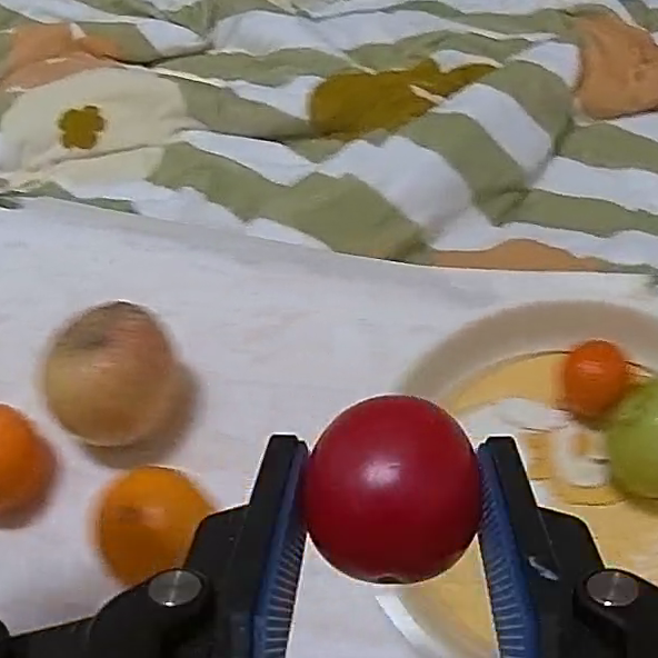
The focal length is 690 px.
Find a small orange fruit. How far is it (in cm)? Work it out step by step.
Pixel: (594, 375)
Edge pixels: (563, 407), (620, 350)
Size in the image = √((620 - 563)² + (407 - 350)²) = 81 px
Real size ≈ 3.8 cm
Distance from the camera = focal length × real size / size in the image = 690 × 3.8 / 81 = 32.4 cm
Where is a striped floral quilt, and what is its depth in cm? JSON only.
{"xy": [386, 86], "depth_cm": 77.5}
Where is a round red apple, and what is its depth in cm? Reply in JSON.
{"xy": [391, 488], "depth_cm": 10.1}
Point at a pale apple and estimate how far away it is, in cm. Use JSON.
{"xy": [110, 375], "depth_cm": 29.1}
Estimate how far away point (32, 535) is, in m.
0.297
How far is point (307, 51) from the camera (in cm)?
85.4
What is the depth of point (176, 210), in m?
0.695
